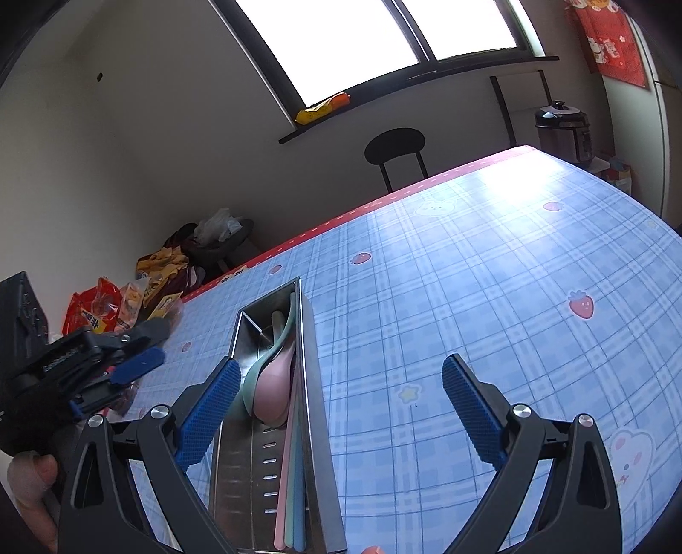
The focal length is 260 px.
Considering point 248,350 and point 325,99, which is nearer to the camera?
point 248,350

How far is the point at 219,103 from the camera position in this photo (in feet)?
3.006

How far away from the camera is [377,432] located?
0.168 m

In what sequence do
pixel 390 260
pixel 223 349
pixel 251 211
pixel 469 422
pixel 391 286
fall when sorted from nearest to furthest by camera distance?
pixel 469 422
pixel 391 286
pixel 390 260
pixel 223 349
pixel 251 211

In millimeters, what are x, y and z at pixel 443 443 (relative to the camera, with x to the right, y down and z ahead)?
(68, 105, 138)

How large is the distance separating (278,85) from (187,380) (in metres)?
1.213

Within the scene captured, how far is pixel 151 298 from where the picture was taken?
2.611ft

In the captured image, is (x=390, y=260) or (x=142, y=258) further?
(x=142, y=258)

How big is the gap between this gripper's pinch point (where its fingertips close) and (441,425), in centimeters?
9.2

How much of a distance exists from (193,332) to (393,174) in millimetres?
996

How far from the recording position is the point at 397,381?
19.4cm

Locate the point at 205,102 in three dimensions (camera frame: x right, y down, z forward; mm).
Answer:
(-636, -860, 904)

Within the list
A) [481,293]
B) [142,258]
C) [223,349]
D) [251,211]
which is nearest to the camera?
[481,293]

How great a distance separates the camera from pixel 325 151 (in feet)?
3.467

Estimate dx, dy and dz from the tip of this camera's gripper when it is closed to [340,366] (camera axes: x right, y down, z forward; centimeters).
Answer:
(0.0, 4.0, 10.4)

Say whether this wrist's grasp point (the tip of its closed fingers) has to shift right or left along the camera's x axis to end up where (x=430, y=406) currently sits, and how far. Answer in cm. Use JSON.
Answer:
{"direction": "right", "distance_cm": 6.4}

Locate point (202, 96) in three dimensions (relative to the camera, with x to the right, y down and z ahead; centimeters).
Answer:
(-65.2, -89.1, 88.4)

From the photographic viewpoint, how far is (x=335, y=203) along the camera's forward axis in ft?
3.913

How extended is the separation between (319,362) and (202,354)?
0.236 meters

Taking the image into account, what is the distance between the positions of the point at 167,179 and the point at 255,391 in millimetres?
1396

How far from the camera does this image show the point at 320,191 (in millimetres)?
1165

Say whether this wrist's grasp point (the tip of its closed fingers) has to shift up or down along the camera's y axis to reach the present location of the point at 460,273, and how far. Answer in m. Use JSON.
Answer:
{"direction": "up", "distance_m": 0.047}

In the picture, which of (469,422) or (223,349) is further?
(223,349)

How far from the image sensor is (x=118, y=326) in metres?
0.666

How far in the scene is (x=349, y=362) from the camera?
0.758 ft

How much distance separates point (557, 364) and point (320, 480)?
17.6 centimetres

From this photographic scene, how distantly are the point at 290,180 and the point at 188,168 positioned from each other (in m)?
0.559
